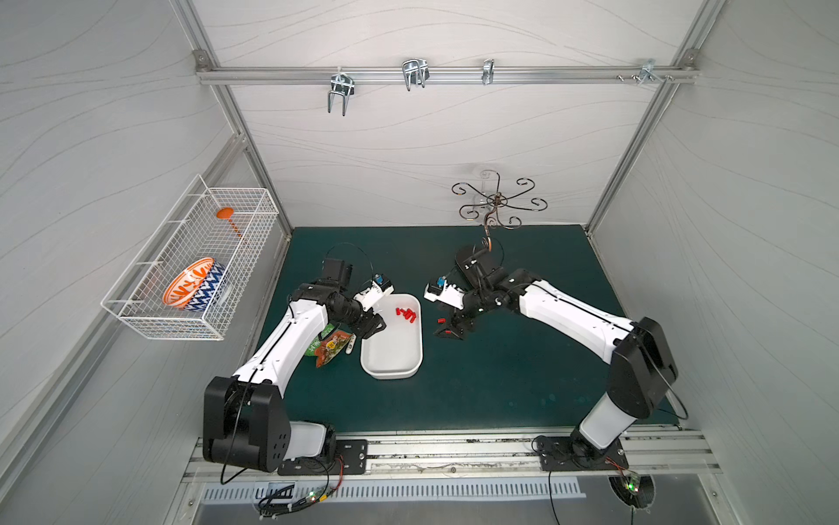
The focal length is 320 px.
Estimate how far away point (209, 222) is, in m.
0.778
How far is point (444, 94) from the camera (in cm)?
87.8
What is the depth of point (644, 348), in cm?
50.4
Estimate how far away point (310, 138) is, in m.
0.972
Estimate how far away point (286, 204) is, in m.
1.170
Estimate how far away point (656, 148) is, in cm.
93.6
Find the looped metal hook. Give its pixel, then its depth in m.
(418, 69), 0.772 m
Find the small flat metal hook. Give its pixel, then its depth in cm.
(488, 74), 79.5 cm
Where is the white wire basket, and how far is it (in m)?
(188, 279), 0.662 m
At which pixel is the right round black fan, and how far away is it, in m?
(637, 490), 0.727 m
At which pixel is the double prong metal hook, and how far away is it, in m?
(342, 83), 0.798 m
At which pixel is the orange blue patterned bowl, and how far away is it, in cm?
(193, 291), 58.2 cm
